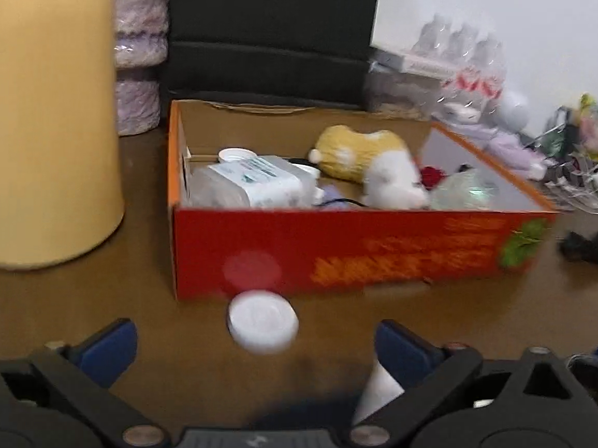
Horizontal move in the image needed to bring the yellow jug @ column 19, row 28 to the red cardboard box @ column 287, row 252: right.
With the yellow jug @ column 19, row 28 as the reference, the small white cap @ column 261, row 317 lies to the right in the picture.
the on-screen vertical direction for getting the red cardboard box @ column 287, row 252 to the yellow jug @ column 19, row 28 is up
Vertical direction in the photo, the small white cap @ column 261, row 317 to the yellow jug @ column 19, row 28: up.
